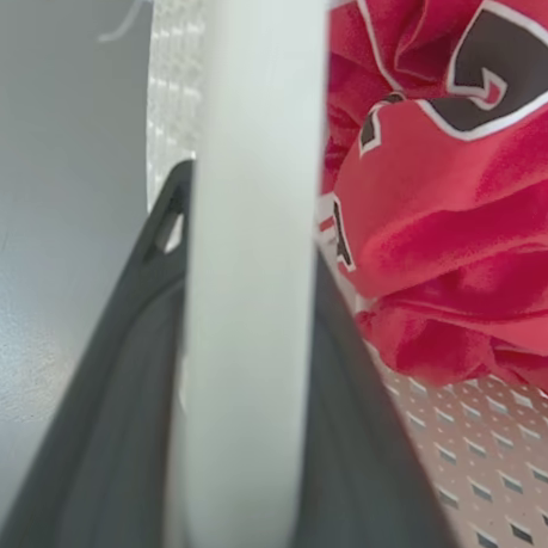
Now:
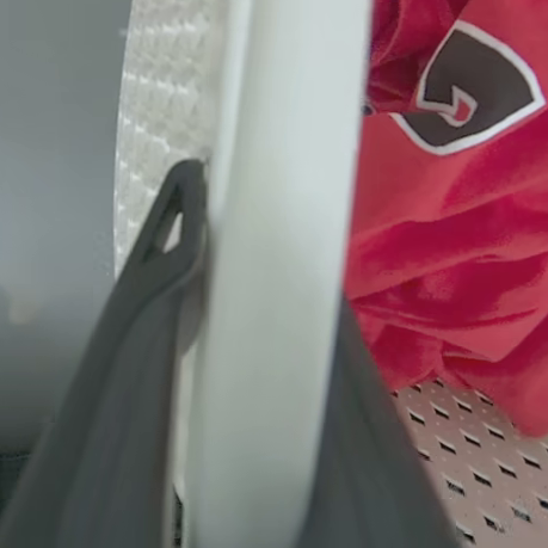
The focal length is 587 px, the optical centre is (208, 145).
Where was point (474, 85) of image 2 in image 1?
moved
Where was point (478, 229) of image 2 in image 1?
moved
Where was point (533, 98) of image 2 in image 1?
moved
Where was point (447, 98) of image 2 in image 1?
moved
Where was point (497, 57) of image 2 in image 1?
moved
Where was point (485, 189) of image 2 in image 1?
moved
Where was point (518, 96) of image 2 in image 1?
moved
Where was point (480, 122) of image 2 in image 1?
moved
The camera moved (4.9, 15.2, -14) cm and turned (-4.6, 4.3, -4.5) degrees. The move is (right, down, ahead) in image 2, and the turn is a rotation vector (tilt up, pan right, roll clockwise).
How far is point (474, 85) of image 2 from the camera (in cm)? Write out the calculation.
In image 1: it moved, so can't triangulate
Depth by eye ≈ 17.2 cm
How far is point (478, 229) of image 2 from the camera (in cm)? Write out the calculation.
In image 1: it moved, so can't triangulate
Depth by eye ≈ 19.2 cm
